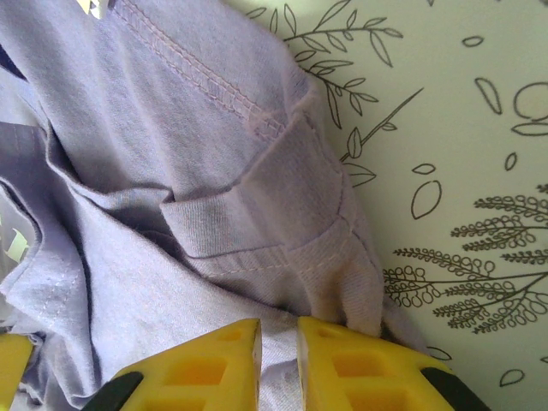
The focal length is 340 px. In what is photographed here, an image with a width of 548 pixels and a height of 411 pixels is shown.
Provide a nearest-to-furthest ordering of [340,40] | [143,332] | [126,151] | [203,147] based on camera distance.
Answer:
[340,40]
[203,147]
[126,151]
[143,332]

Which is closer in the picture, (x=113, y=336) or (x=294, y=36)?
(x=294, y=36)

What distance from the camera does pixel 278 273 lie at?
8.8cm

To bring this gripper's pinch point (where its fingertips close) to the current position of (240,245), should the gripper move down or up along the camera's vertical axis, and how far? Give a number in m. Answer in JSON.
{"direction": "up", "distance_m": 0.025}

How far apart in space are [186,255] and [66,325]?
0.356 ft

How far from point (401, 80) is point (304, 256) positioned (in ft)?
0.137

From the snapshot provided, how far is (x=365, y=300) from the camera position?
0.245 feet

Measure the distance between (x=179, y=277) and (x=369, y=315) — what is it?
2.24 inches

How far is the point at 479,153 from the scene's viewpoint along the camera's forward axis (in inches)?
2.30

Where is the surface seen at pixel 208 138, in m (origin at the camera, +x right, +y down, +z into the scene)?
(-0.018, -0.018, 0.088)

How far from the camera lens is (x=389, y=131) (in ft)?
0.217

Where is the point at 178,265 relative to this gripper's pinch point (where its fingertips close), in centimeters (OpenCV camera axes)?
(-3.1, -1.7, 0.7)

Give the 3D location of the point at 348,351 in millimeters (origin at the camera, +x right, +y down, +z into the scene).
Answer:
(15, 31, 71)

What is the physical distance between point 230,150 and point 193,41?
0.094ft

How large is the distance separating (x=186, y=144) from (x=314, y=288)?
0.167 ft

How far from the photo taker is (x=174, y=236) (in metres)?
0.105

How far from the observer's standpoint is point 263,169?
0.250ft

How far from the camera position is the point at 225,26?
78mm

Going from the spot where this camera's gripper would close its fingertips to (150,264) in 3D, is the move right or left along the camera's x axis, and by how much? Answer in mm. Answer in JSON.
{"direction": "left", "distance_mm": 43}

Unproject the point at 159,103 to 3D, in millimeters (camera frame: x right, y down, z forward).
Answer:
(-33, -29, 94)

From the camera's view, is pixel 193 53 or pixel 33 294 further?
pixel 33 294

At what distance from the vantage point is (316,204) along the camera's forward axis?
75 millimetres

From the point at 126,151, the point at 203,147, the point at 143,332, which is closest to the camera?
the point at 203,147

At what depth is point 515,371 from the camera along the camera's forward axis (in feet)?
0.216

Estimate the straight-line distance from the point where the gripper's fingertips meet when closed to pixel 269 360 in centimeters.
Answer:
1.5

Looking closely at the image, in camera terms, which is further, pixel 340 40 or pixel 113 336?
pixel 113 336

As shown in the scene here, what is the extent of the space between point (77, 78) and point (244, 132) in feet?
0.252
